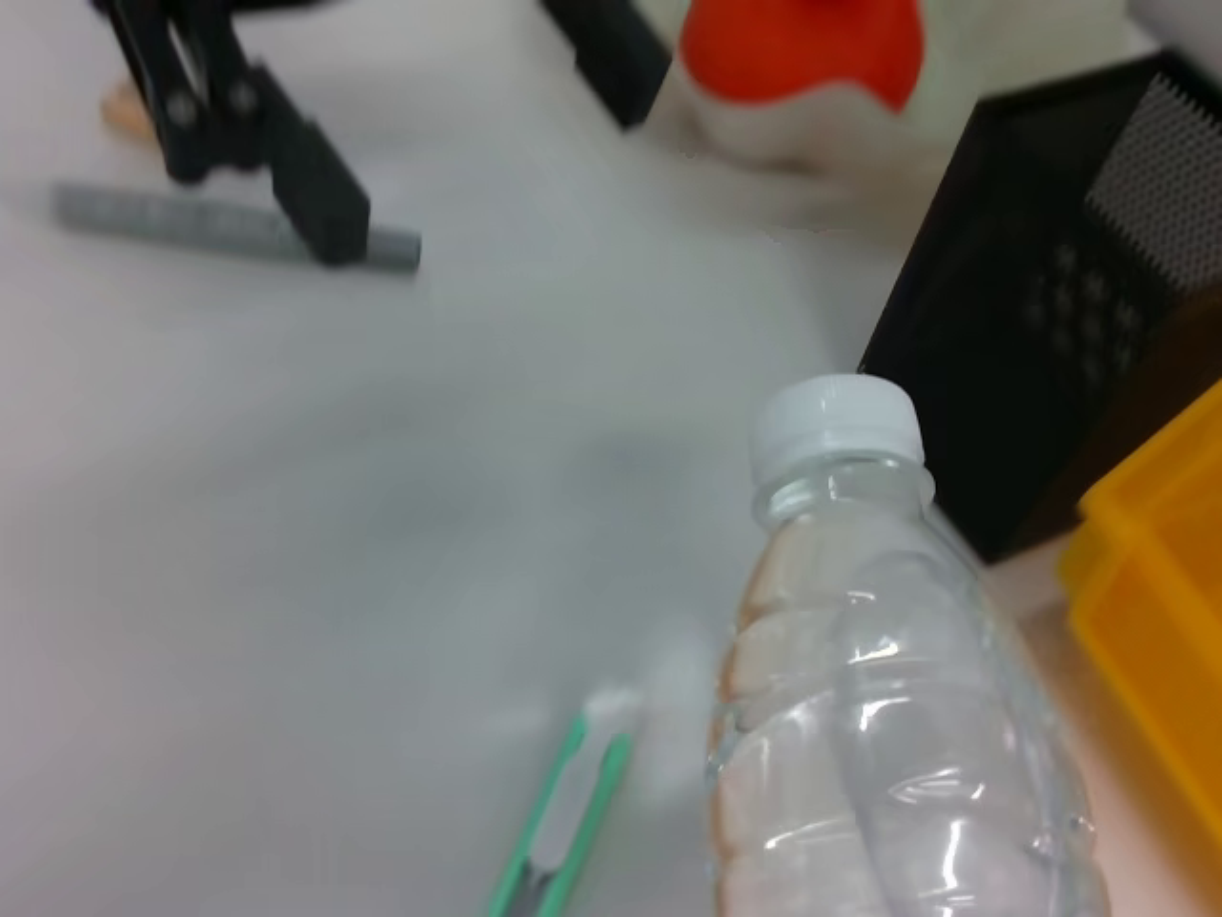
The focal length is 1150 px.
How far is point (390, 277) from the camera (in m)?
0.38
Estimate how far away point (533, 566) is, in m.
0.32
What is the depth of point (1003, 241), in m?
0.29
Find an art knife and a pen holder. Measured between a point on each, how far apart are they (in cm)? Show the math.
Art knife: at (564, 820), depth ≈ 26.6 cm
Pen holder: at (1053, 323), depth ≈ 28.5 cm
Gap across the image ≈ 16.6 cm
Depth gap = 28.5 − 26.6 = 1.9 cm
Distance = √(gap across the image² + depth gap²) = √(16.6² + 1.9²) = 16.7 cm
